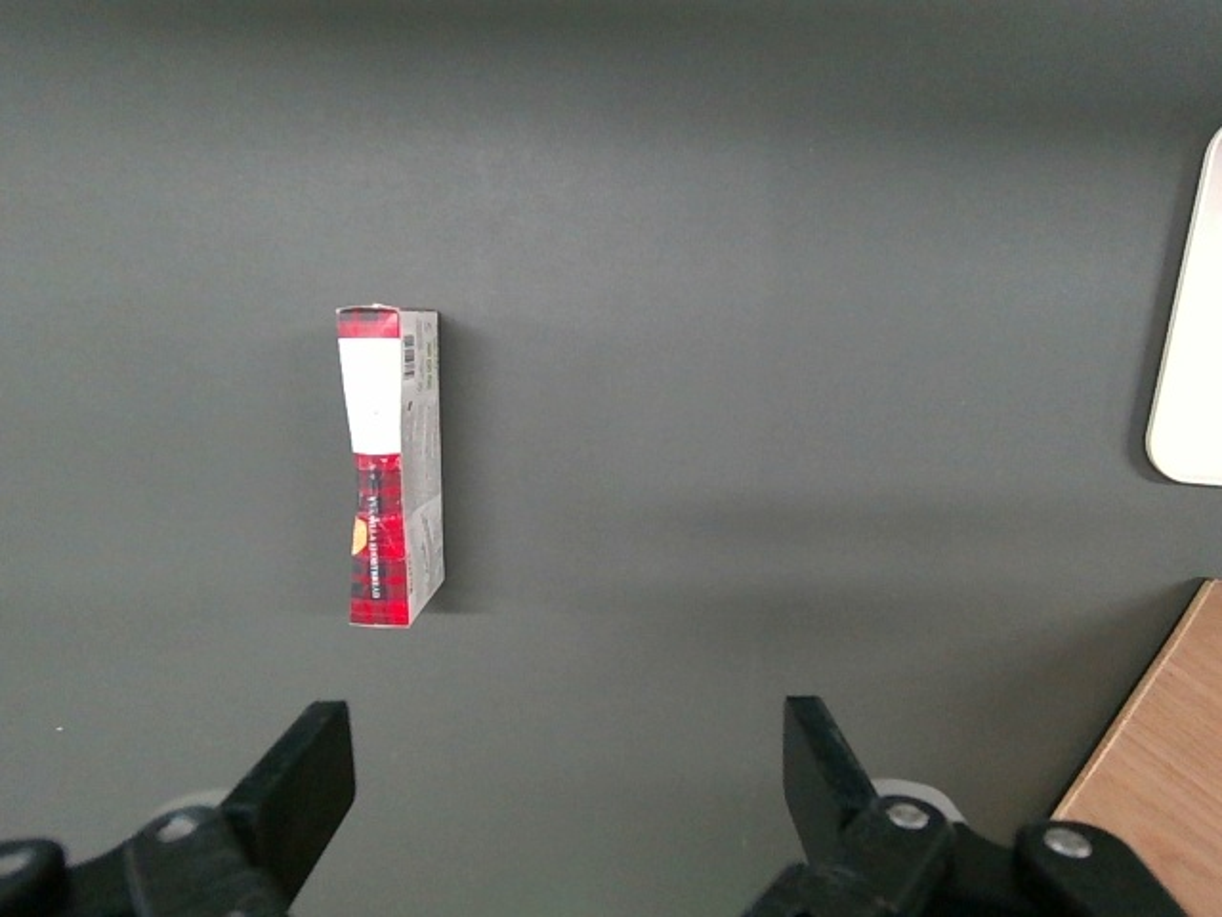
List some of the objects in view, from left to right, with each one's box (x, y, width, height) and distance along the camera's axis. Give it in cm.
- red and white box: [338, 306, 107, 321]; 44.2 cm
- brown wooden board: [1054, 581, 168, 336]; 51.2 cm

